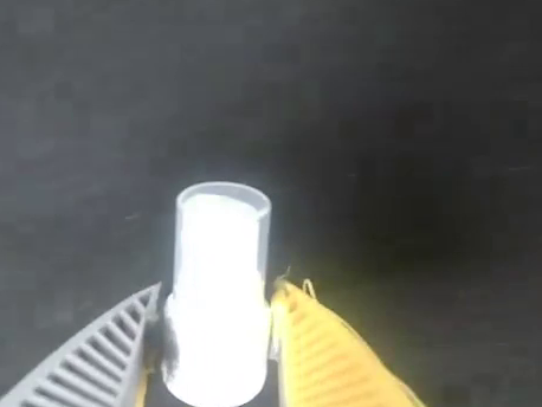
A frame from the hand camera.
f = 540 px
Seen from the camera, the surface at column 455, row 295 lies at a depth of 0.130 m.
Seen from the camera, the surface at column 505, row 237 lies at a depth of 0.125 m.
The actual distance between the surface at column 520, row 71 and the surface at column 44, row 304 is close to 0.113 m.
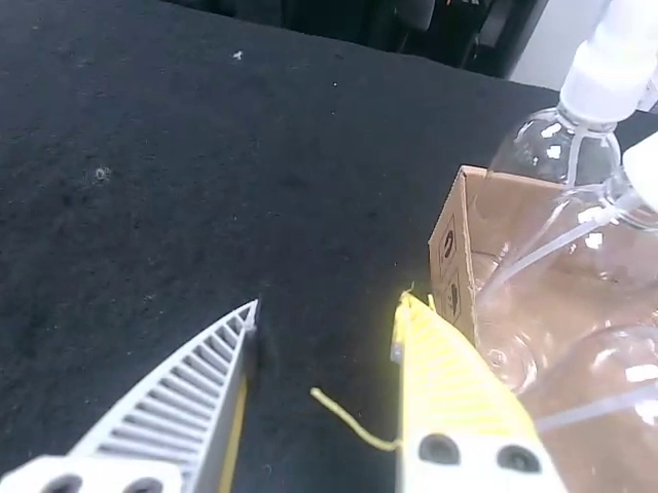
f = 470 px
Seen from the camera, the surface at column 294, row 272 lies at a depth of 0.235 m.
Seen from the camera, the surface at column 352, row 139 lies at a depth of 0.320 m.
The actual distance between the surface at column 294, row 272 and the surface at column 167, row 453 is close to 0.158 m.
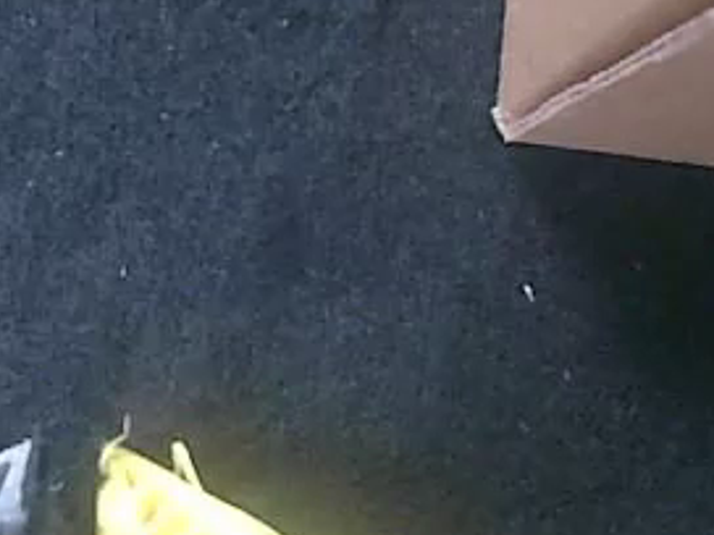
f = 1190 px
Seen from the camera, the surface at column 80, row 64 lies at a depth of 0.140 m.
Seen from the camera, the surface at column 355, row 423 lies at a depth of 0.141 m.
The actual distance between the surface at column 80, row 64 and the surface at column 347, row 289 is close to 0.042 m.
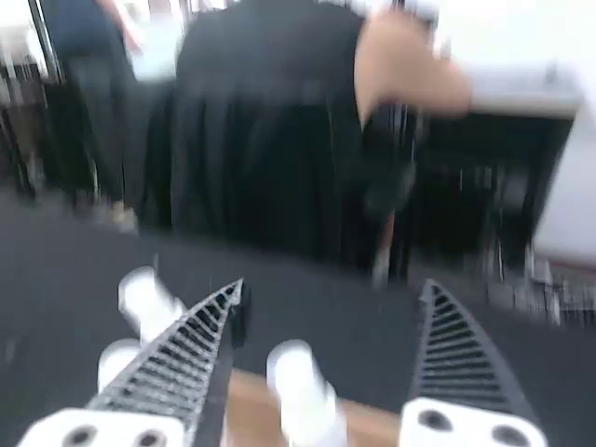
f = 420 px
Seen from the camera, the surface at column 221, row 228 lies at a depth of 0.625 m.
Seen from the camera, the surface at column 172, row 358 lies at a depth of 0.094 m.
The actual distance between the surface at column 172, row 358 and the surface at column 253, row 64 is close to 0.572 m.
